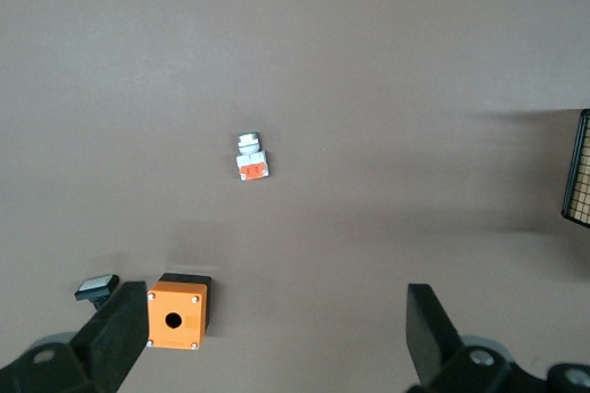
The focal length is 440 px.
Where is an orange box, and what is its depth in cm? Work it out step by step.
Location: (179, 297)
Edge pixels: (176, 347), (180, 273)
Size in the image = sqrt((180 - 176)^2 + (347 - 273)^2) = 74 px
True size: about 9.7 cm
Depth = focal length * true size / size in the image = 440 * 9.7 / 74 = 57.7 cm
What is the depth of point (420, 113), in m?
0.617
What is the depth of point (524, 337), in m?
0.645
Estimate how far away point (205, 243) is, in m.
0.630
